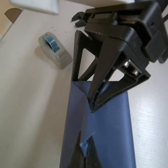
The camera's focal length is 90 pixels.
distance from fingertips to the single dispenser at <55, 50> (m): 0.266
